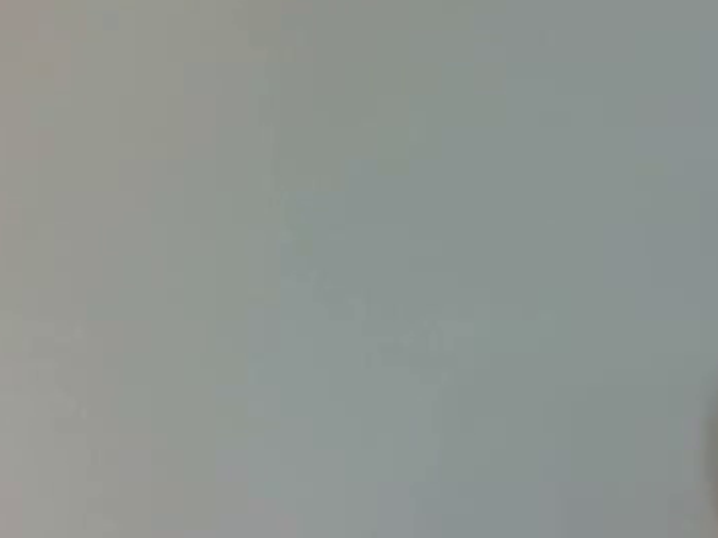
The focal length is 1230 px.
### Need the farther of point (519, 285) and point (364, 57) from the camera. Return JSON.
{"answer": "point (364, 57)"}

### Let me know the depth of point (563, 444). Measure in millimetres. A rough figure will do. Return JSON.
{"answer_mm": 498}

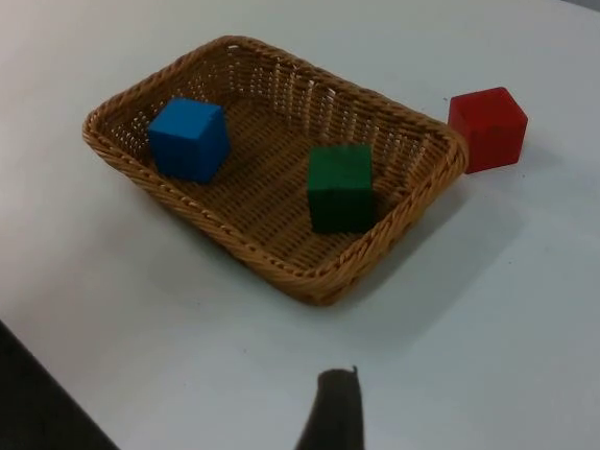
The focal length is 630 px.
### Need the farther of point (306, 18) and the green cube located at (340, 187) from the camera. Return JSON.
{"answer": "point (306, 18)"}

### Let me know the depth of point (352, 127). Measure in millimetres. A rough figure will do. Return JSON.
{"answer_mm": 559}

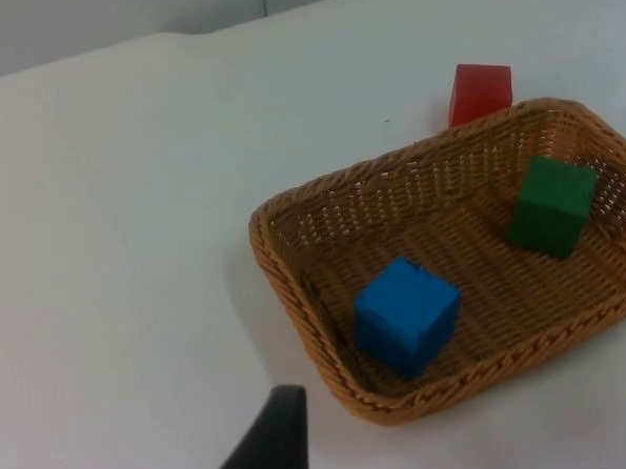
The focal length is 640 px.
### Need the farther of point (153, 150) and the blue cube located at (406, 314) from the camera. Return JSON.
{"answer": "point (153, 150)"}

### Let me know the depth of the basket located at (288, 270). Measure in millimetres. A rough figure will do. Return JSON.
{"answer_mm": 419}

